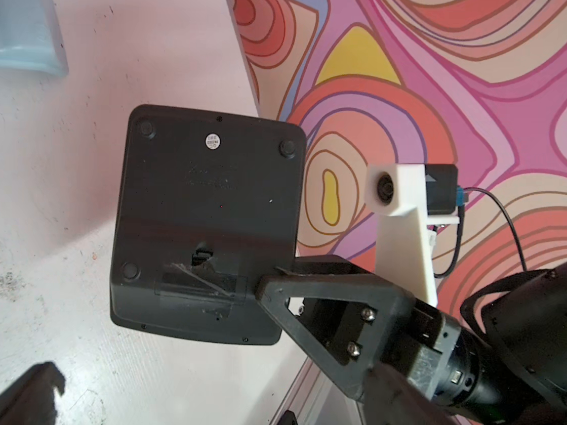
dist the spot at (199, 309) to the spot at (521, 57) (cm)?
43.2 centimeters

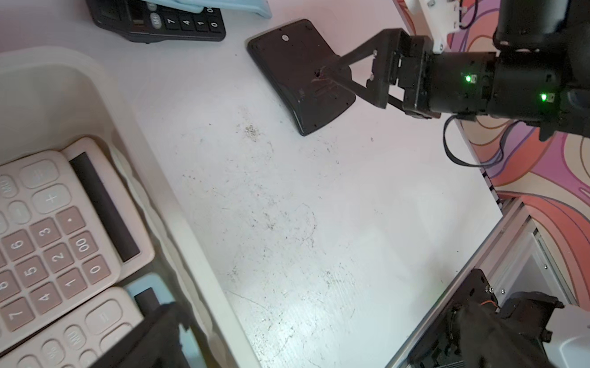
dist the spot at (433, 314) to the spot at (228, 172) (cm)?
35.6 centimeters

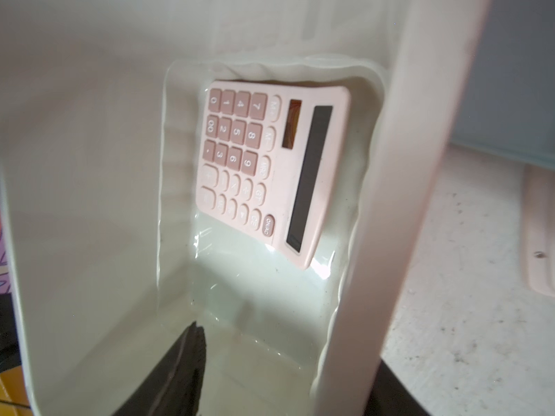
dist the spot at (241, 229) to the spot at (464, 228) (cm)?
16.6 centimeters

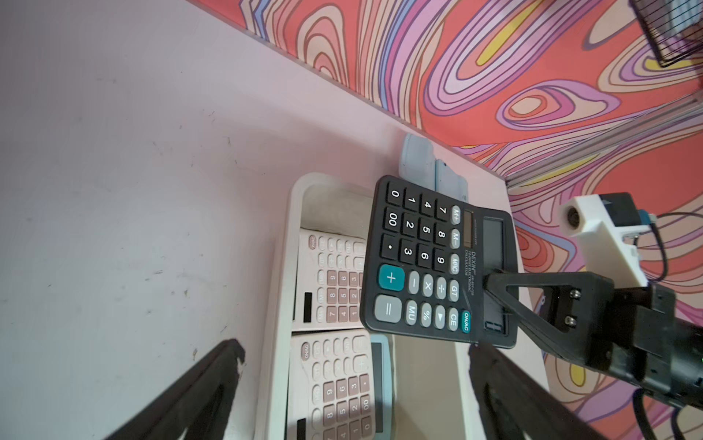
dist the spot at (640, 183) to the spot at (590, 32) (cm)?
38.2 centimeters

